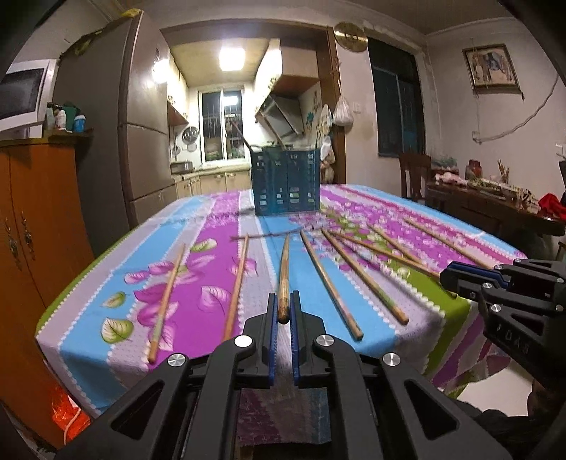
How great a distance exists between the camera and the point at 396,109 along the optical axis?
1672 millimetres

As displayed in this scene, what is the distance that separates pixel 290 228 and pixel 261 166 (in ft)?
0.495

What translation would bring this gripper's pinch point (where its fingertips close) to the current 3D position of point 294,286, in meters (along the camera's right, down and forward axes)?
(0.013, 0.011, 0.086)

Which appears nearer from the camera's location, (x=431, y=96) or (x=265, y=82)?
(x=431, y=96)

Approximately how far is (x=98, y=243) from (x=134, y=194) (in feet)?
1.093

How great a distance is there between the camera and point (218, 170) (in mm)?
3033

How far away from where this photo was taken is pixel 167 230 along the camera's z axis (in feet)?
1.361

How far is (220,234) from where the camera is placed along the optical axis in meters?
0.373

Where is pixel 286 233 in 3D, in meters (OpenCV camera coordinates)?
(0.006, -0.012, 0.362)

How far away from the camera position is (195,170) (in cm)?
312.3

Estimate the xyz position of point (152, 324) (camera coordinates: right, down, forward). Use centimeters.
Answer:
(-11.7, 7.5, 16.1)

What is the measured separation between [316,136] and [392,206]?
5.841ft

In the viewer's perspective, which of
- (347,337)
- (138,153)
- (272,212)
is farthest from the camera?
(138,153)

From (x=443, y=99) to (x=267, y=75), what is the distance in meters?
2.034

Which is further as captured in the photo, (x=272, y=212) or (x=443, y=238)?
(x=272, y=212)

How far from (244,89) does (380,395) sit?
407.6cm

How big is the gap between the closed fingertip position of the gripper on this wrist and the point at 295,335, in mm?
47

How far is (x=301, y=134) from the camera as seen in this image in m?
2.338

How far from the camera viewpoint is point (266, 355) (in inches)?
2.99

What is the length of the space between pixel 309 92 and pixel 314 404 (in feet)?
8.209

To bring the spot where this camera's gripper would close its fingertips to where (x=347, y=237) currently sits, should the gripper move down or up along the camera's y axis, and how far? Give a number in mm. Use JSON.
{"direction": "up", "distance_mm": 41}

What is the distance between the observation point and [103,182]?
2.326 ft

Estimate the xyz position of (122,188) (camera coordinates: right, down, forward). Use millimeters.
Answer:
(-698, -231, 747)

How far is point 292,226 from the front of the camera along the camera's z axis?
15.46 inches

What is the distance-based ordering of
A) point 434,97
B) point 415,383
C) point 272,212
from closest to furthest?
point 415,383 < point 272,212 < point 434,97

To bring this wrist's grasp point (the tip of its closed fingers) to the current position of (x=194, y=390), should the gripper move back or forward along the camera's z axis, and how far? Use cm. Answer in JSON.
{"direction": "back", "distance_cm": 6.9}

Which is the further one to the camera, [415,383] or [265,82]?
[265,82]
